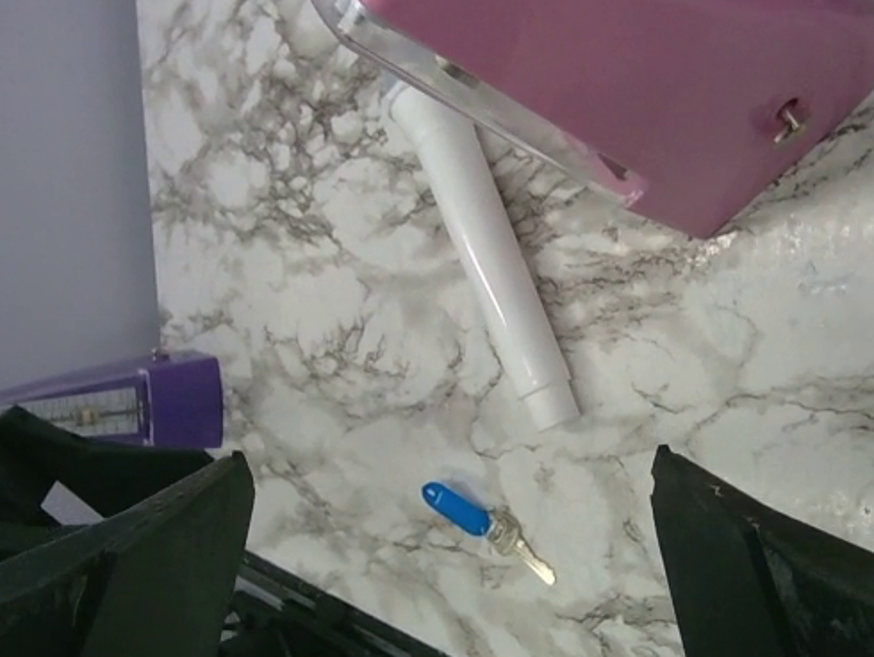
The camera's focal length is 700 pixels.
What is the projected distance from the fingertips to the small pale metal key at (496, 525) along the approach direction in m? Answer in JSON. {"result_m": 0.125}
